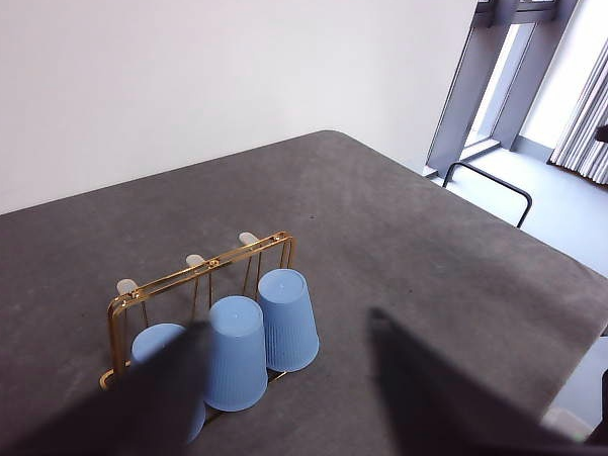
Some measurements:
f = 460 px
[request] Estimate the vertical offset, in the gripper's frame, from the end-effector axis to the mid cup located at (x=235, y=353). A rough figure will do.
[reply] Around 9 inches down, I think.
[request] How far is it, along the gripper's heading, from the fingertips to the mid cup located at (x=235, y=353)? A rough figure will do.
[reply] I'd say 11 inches.
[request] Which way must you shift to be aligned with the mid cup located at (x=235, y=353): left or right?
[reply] Hmm, left.
